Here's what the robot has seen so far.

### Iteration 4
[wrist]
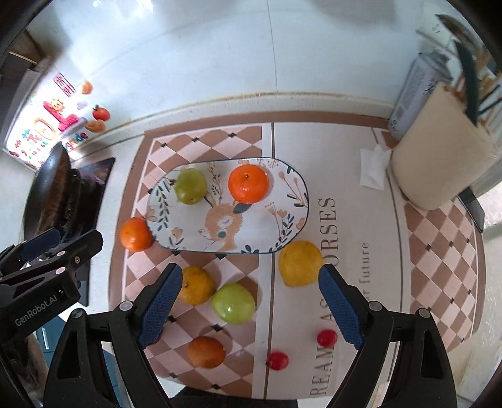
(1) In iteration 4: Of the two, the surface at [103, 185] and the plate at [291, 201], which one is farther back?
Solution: the surface at [103, 185]

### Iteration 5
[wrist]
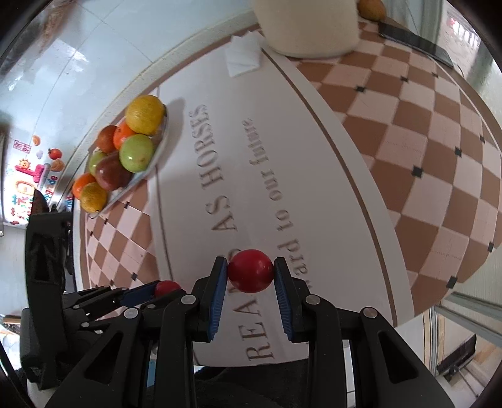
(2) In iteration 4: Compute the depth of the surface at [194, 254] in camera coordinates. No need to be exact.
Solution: 31 centimeters
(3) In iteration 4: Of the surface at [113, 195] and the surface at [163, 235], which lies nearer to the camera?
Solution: the surface at [163, 235]
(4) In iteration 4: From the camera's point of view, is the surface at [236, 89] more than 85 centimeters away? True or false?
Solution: false
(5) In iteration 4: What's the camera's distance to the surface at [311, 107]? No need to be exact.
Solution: 36 centimeters
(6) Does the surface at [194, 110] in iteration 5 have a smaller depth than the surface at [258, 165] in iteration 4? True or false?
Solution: true
